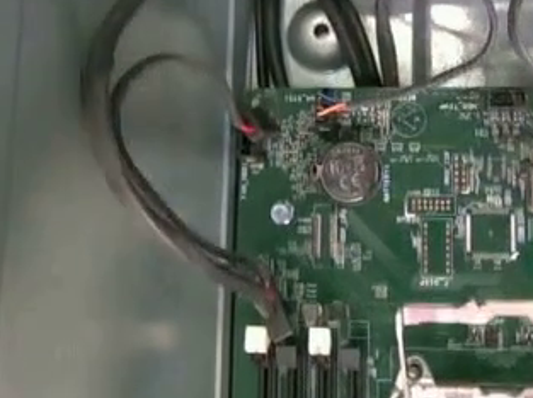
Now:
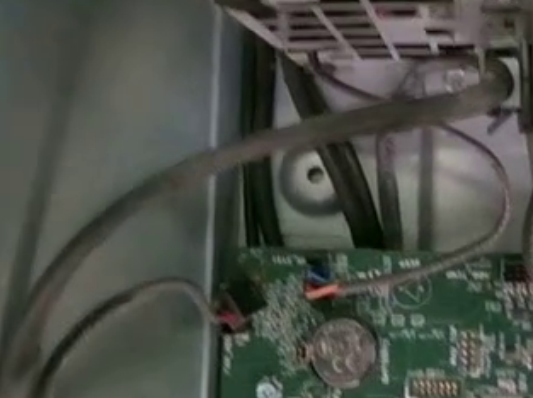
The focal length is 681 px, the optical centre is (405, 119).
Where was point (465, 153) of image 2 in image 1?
[453, 7]
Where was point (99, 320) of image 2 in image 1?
[155, 66]
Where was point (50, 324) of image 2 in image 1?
[121, 45]
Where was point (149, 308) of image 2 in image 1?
[184, 101]
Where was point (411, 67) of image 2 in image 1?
out of view
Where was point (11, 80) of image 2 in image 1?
out of view
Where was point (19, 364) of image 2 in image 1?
[99, 65]
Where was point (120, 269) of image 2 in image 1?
[164, 49]
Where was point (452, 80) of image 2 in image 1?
out of view
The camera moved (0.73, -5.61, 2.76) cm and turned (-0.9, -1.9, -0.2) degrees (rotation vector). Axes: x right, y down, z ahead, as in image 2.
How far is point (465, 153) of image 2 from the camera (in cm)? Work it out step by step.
Same point in image 1: (453, 7)
Lens distortion: small
With the camera's turn undone = (453, 7) rotated by (0.9, 1.9, 0.2) degrees = (476, -4)
Shift in y = -4 - 153 = -157 px
Pixels from centre = -4 - 119 = -123 px
Depth = (focal length · move down - pixels from centre · move ahead) / shift = (681 · (-5.61) - (-123) · 2.76) / (-157) = (-3820.41 - (-339.48)) / (-157) = -3480.93 / (-157) = 22.2 cm
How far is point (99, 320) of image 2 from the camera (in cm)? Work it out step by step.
Same point in image 1: (155, 66)
Lens distortion: small
With the camera's turn undone = (155, 66) rotated by (0.9, 1.9, 0.2) degrees = (180, 55)
Shift in y = 55 - 320 = -265 px
Pixels from centre = 55 - 119 = -64 px
Depth = (focal length · move down - pixels from centre · move ahead) / shift = (681 · (-5.61) - (-64) · 2.76) / (-265) = (-3820.41 - (-176.64)) / (-265) = -3643.77 / (-265) = 13.8 cm
